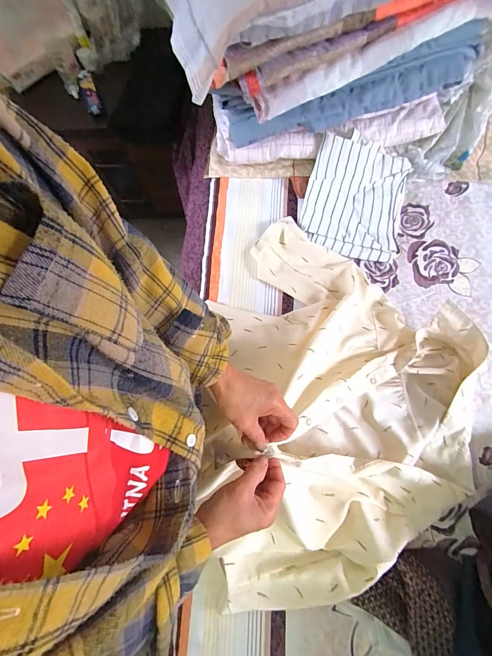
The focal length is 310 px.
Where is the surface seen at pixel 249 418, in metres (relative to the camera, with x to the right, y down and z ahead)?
(0.004, 0.109, 0.372)

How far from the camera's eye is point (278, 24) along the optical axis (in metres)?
0.461

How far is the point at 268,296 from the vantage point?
69.2cm

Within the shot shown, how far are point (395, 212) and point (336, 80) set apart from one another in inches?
11.63

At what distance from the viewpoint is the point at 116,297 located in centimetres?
20.5

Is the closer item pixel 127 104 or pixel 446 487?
pixel 446 487

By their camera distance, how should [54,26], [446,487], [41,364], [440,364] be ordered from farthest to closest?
[54,26], [440,364], [446,487], [41,364]

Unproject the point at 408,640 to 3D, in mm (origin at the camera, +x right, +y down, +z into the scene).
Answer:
(250, 482, 478)

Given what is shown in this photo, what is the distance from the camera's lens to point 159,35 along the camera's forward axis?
40.80 inches

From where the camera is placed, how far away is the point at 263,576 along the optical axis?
0.527 m

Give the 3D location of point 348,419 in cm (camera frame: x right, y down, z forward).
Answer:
(19.8, 17.7, 60.0)

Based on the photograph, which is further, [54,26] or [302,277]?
[54,26]

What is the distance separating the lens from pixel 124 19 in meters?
0.936

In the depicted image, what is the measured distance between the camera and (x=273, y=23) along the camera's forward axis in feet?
1.504

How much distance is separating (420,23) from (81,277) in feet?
2.495

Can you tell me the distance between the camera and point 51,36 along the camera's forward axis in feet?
3.188

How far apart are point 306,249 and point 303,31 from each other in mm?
360

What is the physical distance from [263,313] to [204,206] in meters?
0.328

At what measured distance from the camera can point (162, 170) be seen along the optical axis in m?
1.088

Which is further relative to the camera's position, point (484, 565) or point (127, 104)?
point (127, 104)

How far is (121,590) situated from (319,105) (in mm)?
797

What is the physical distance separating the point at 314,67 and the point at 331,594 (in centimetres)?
88.7

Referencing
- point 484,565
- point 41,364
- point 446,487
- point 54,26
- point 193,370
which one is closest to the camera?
point 41,364
